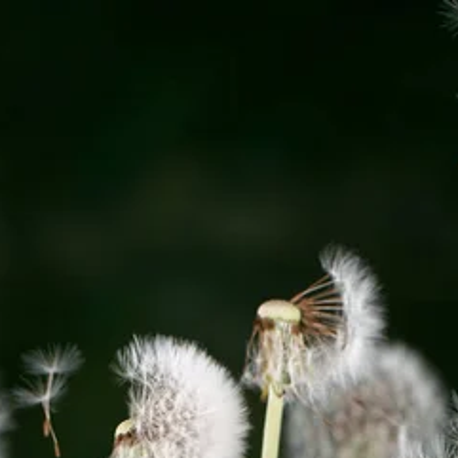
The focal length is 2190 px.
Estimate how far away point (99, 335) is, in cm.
46.4
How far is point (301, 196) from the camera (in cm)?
46.6
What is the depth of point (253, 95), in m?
0.459
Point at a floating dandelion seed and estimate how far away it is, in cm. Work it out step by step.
Position in the image: (48, 381)
Endpoints: (56, 344), (56, 457)
Apparent span = 457 - 344 = 113 px
Real span: about 1.9 cm
Distance = focal length * real span / apparent span = 2190 * 1.9 / 113 = 36.8 cm
